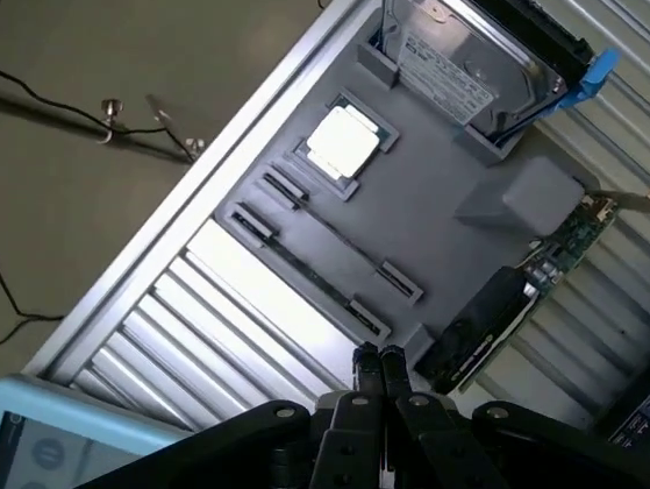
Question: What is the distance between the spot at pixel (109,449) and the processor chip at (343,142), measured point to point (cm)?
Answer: Around 27.6 centimetres, point to point.

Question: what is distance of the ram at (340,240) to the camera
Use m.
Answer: 0.341 metres.

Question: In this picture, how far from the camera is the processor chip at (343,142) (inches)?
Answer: Maybe 13.0 inches.

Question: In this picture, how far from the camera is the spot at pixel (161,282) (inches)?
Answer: Looks like 14.4 inches.

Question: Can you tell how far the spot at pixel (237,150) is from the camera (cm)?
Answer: Estimated at 35.7 centimetres.

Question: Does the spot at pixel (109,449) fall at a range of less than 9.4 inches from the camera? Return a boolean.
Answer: false

